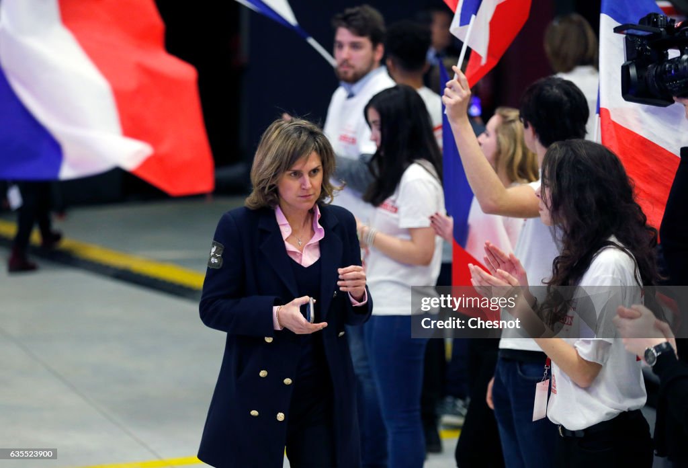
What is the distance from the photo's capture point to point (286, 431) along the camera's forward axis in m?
6.76

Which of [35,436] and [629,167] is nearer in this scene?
[629,167]

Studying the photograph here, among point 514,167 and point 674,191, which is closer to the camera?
point 674,191

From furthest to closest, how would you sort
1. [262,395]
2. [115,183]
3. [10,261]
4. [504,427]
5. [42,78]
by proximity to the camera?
[115,183], [10,261], [42,78], [504,427], [262,395]

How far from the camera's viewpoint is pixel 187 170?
32.6ft

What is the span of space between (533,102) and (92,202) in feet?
76.7

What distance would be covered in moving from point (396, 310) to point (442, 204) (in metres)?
0.56

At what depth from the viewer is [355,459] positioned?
6895 mm

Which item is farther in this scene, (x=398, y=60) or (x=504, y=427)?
(x=398, y=60)

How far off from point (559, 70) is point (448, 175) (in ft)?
13.8

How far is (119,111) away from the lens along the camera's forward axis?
1001cm

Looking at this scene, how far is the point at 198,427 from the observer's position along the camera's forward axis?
11.8 m

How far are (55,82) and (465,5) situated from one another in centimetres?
266

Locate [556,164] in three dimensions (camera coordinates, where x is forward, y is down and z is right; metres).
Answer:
(6.37, -0.22, 0.67)

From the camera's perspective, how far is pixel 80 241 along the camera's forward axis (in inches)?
961

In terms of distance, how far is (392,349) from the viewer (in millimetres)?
8953

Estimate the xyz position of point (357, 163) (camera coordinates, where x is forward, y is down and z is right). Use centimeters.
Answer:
(996, -34, 6)

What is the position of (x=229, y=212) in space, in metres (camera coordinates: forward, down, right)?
(6.83, -0.07, -0.39)

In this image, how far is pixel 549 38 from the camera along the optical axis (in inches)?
500

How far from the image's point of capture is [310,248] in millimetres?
6949

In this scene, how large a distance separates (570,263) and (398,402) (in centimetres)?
278

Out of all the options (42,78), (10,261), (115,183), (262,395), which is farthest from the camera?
(115,183)

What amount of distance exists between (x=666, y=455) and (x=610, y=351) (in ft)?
1.17
